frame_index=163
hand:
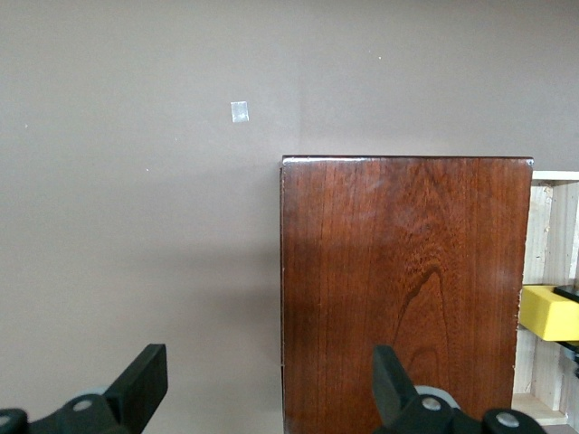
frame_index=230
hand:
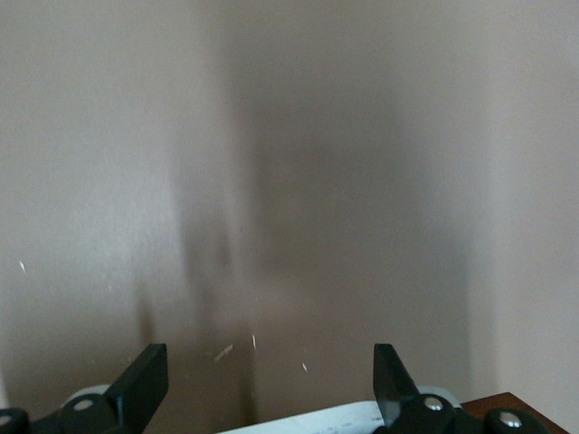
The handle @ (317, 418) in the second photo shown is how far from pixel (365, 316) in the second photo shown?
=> roughly 0.131m
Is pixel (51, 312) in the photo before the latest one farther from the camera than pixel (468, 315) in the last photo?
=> yes
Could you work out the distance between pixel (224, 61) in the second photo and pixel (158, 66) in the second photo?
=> roughly 0.045m
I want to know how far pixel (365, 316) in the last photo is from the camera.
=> roughly 0.287m
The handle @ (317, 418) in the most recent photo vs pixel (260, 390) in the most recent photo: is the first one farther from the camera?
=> no
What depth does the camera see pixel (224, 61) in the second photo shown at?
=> roughly 0.245m
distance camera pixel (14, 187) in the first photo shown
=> roughly 0.522m
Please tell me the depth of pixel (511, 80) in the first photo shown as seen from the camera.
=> roughly 0.547m
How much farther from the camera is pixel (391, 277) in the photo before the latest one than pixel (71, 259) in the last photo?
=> 0.122m
